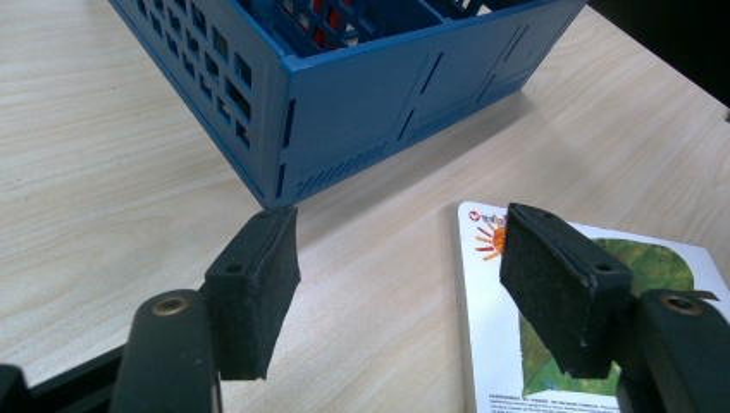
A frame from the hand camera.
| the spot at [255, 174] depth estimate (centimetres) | 18 |
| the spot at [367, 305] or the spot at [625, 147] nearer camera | spot at [367, 305] |
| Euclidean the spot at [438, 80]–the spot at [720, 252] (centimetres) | 26 |
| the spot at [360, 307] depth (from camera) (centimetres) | 18 |
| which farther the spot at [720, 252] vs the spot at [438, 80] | spot at [720, 252] |
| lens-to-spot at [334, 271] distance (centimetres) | 18 |
